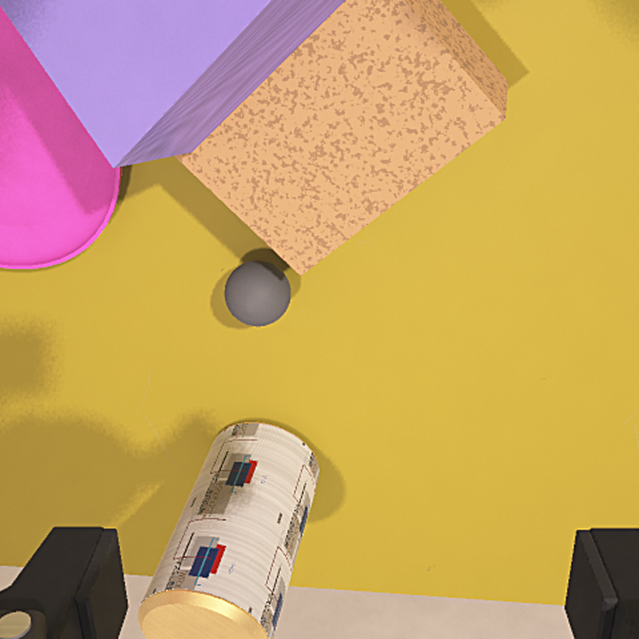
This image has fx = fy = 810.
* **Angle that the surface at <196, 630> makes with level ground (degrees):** 0
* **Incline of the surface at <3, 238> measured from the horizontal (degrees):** 21
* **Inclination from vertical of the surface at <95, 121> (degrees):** 68
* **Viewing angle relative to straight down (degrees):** 38
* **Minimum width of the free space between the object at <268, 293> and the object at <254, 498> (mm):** 82
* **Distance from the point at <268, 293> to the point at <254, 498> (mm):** 112
